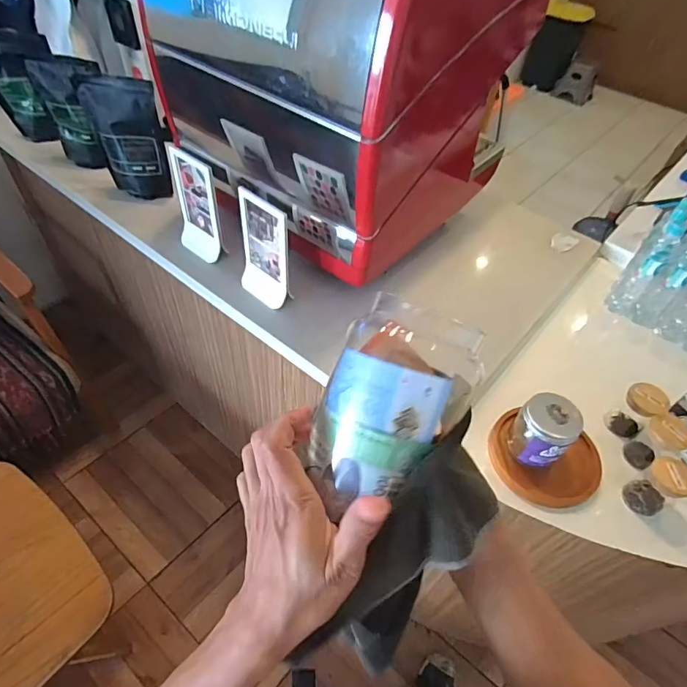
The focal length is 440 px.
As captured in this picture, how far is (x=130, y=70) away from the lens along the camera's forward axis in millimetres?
1264

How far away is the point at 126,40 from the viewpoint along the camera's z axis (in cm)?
119.2

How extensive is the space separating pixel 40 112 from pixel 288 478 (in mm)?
1428

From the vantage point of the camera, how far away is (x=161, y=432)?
1.64m

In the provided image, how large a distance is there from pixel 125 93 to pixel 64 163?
0.34 metres

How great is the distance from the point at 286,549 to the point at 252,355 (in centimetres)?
80.9

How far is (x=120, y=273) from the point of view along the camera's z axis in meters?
1.37

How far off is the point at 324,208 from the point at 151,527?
1152mm

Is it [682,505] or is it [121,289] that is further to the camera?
[121,289]

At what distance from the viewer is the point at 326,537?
259 millimetres

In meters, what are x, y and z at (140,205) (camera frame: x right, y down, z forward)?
(-0.512, -0.335, 1.143)

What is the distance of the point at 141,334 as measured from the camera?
5.118ft

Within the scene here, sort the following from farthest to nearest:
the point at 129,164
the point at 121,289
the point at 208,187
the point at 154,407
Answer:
the point at 154,407 > the point at 121,289 > the point at 129,164 > the point at 208,187

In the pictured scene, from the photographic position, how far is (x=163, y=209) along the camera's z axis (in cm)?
112.9

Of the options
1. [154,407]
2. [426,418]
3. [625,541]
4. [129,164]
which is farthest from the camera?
[154,407]

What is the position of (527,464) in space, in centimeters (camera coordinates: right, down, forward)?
(30.3, 20.6, 71.5)

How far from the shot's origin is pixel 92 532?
132.9cm

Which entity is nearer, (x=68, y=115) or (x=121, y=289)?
(x=68, y=115)

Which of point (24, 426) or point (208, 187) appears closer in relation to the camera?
point (208, 187)

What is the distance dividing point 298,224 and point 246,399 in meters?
0.53

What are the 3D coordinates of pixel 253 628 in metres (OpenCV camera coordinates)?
(-0.055, 0.175, 0.247)

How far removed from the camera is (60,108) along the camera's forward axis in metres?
1.12

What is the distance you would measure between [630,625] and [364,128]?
1.61m
